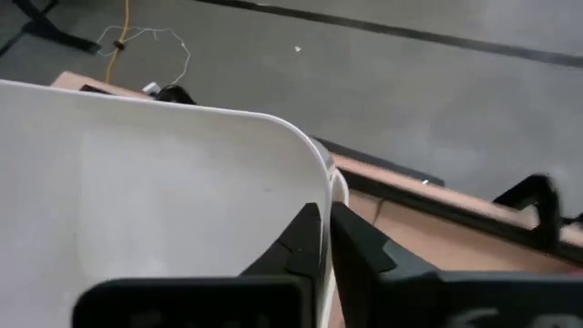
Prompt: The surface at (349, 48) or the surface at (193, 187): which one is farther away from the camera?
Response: The surface at (349, 48)

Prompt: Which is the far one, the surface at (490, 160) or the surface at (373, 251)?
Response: The surface at (490, 160)

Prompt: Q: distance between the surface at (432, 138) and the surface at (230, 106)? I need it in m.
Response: 1.03 m

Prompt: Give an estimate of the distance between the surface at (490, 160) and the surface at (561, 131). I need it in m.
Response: 0.35 m

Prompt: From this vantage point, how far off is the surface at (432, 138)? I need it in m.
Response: 1.37 m

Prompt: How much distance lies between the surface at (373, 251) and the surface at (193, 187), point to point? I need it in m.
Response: 0.13 m

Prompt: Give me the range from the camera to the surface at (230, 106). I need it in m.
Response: 1.60 m

